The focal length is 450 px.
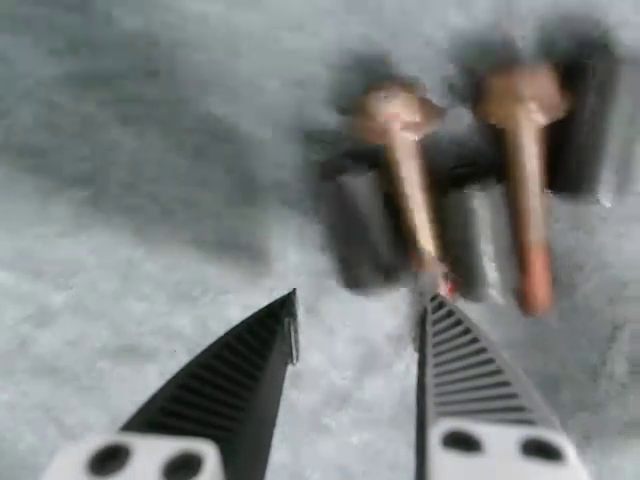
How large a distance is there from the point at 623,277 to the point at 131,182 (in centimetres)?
13.8

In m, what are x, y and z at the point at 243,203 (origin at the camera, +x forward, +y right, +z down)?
(0.121, -0.021, -0.010)

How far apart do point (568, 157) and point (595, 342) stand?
65 mm

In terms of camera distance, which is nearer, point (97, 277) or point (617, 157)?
point (617, 157)

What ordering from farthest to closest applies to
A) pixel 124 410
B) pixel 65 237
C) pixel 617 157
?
pixel 124 410 > pixel 65 237 > pixel 617 157

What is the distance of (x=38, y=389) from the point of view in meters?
0.15

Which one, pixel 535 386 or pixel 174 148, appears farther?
pixel 535 386

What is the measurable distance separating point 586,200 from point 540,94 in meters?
0.03

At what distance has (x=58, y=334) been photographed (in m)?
0.14

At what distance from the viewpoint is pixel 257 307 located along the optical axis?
0.443 ft

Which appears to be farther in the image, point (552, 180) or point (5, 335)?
point (5, 335)

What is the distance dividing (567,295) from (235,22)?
4.52 inches

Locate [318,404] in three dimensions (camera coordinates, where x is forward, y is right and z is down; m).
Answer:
(0.150, -0.001, 0.055)

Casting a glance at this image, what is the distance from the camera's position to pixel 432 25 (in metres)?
0.10

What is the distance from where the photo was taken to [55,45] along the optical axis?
10.6 centimetres

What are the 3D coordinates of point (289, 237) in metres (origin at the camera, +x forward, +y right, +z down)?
(0.125, -0.008, -0.001)

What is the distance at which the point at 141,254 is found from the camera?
129 mm

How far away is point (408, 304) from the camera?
133mm

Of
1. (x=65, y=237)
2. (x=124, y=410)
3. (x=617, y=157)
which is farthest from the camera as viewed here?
(x=124, y=410)

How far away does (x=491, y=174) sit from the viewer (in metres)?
0.11

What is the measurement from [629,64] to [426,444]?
8.5 cm

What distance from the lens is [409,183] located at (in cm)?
10.8

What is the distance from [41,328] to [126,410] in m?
0.04
